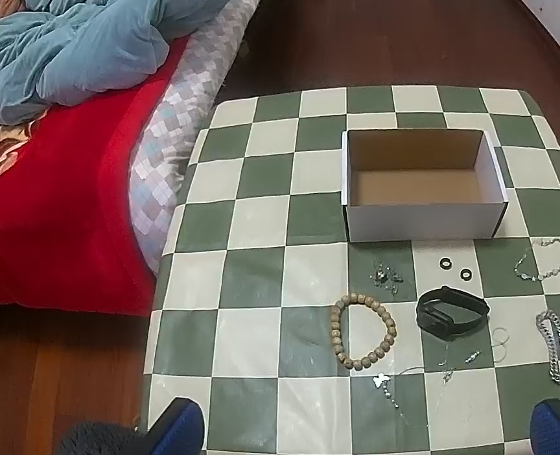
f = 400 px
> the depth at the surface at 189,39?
Roughly 86.3 cm from the viewpoint.
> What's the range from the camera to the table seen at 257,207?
The depth is 54.1 cm.
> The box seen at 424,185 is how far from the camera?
Its depth is about 50.5 cm.
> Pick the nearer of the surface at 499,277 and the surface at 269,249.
The surface at 499,277, it seems.
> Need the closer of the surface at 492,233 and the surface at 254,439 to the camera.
The surface at 254,439 is nearer the lens.
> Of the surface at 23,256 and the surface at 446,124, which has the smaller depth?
Going with the surface at 446,124.
